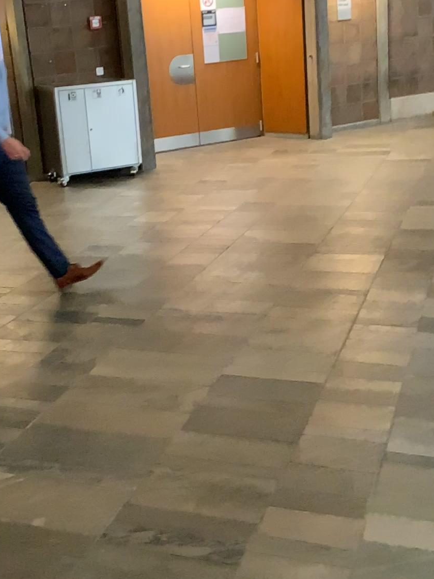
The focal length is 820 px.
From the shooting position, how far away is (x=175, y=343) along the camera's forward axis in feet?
13.1

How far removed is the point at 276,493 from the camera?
8.96ft

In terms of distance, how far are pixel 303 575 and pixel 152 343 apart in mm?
1843

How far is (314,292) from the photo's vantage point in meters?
4.52

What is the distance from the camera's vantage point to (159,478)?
2.86 m

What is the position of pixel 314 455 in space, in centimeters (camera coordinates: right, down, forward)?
(34, 57, 294)

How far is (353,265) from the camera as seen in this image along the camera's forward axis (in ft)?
16.1

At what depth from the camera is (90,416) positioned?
10.9 ft

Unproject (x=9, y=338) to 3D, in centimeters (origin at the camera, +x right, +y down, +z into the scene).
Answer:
(-106, 25, 420)

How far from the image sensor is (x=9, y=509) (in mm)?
2721

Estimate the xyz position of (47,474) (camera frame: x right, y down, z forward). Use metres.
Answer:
(-0.59, 0.65, 2.92)

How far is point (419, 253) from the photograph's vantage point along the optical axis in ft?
16.5

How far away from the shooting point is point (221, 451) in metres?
3.01
